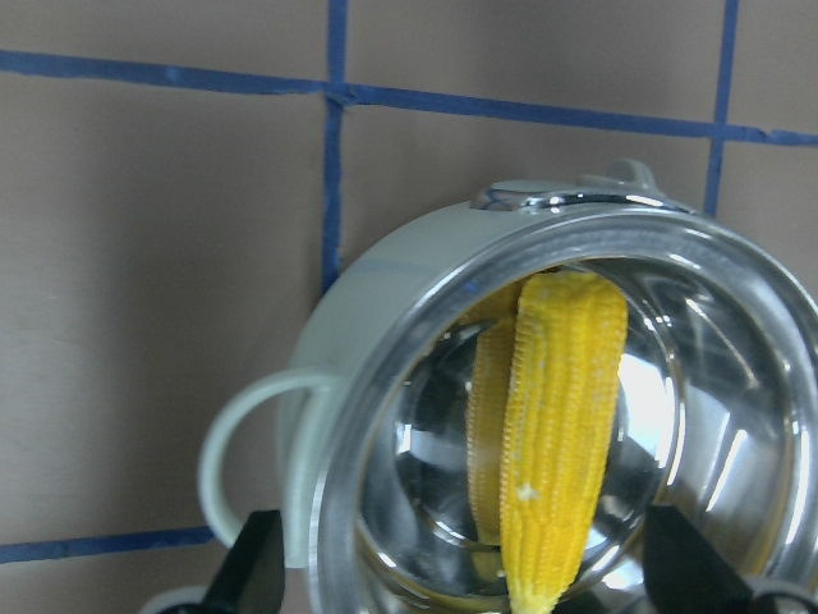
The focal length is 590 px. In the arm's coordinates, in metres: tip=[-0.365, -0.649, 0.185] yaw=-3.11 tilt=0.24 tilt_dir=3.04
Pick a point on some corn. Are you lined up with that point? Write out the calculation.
Corn: pixel (571, 319)
Going straight down, the gripper lands at: (356, 365)
Gap right in the image ≈ 0.085 m
Gap up in the image ≈ 0.037 m
Image right, in the arm's axes = (cos(yaw), sin(yaw)) = (cos(-3.11), sin(-3.11)) = (-1.000, -0.032)
Image up, in the arm's axes = (-sin(yaw), cos(yaw)) = (0.032, -1.000)
Move = gap right × image right + gap up × image up = 0.085 × (-1.000, -0.032) + 0.037 × (0.032, -1.000) = (-0.084, -0.040) m
New position = tip + move = (-0.365, -0.649) + (-0.084, -0.040) = (-0.449, -0.689) m
Length of the move = √((-0.084)² + (-0.040)²) = 0.093 m
Lined up (within 0.02 m)? 0.093 ≥ 0.02, so no
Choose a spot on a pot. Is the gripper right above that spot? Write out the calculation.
Pot: pixel (713, 440)
Going straight down, the gripper lands at: (356, 365)
Gap right in the image ≈ 0.194 m
Gap up in the image ≈ -0.042 m
Image right, in the arm's axes = (cos(yaw), sin(yaw)) = (cos(-3.11), sin(-3.11)) = (-1.000, -0.032)
Image up, in the arm's axes = (-sin(yaw), cos(yaw)) = (0.032, -1.000)
Move = gap right × image right + gap up × image up = 0.194 × (-1.000, -0.032) + (-0.042) × (0.032, -1.000) = (-0.195, 0.036) m
New position = tip + move = (-0.365, -0.649) + (-0.195, 0.036) = (-0.560, -0.613) m
Length of the move = √((-0.195)² + 0.036²) = 0.198 m
Lined up (within 0.02 m)? 0.198 ≥ 0.02, so no
